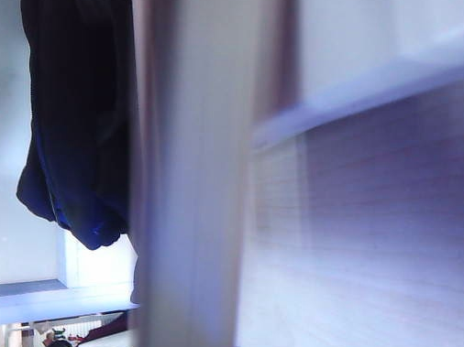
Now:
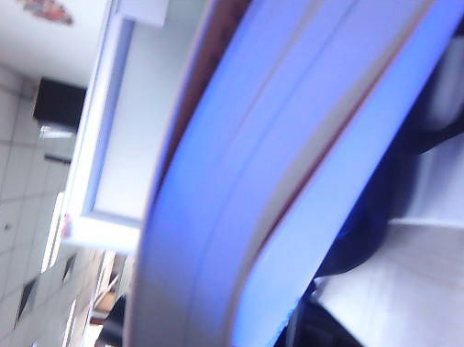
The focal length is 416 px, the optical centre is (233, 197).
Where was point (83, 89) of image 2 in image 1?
out of view
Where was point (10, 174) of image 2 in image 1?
out of view
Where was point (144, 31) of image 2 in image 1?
out of view
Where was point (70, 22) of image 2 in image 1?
out of view
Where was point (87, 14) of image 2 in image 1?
out of view
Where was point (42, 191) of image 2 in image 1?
out of view
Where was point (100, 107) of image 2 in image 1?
out of view
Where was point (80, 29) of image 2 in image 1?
out of view
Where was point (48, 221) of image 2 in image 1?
out of view
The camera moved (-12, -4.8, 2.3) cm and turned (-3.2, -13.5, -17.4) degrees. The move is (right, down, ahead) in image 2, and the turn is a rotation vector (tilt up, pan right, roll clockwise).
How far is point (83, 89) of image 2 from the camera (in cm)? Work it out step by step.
In image 1: out of view, so can't triangulate
Depth by eye ≈ 346.1 cm
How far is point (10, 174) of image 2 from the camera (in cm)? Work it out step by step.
In image 1: out of view, so can't triangulate
Depth by eye ≈ 376.1 cm
